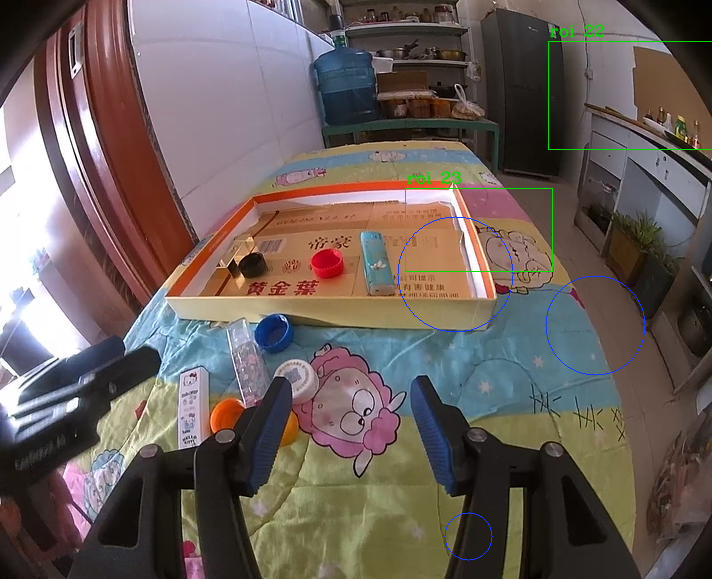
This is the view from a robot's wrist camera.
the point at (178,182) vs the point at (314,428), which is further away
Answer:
the point at (178,182)
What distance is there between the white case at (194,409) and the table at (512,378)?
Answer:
approx. 9.0 in
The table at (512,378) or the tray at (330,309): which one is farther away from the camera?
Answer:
the tray
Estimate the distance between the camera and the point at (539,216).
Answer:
approx. 50.0 in
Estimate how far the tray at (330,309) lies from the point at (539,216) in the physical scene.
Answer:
approx. 64.6 in
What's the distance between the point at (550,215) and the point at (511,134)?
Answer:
approx. 32.2 in
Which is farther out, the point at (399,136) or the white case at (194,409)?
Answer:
the point at (399,136)
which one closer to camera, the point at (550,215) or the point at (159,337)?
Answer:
the point at (159,337)
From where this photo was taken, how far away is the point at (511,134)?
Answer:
approx. 60.1 in
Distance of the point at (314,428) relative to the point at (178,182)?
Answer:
approx. 16.2 in
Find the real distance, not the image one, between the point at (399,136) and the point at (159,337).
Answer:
approx. 77.4 in
